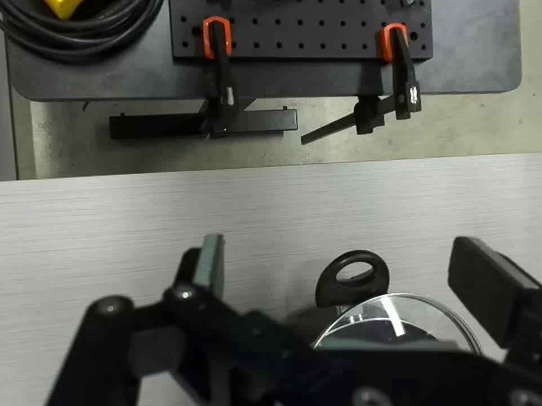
So how far away from us is the pot handle at 353,292 in this picture?
0.457 metres
From this vantage point, how far off is the point at 396,51?
0.529 metres
Verify: the point at 466,159 has smaller depth from the camera than the point at 477,123.
yes
Along the camera's viewing axis, how much farther is the point at 231,275 than the point at 528,291?
0.392 metres
Is the point at 392,375 or the point at 330,267 the nearer one?
the point at 392,375
How far from the pot handle at 353,292 is the point at 396,51?
0.307 metres
How far is the point at 392,375 to the point at 330,267?
0.358 metres
